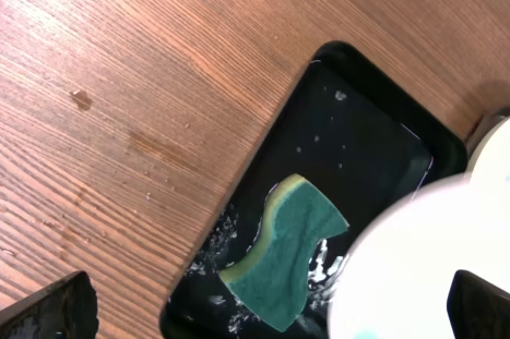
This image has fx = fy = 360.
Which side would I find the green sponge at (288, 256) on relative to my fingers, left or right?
Right, as far as I can tell.
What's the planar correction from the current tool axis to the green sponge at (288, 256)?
It's 15 mm to the right and 146 mm down in the gripper's frame.
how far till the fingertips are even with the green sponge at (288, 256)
184 mm or so.
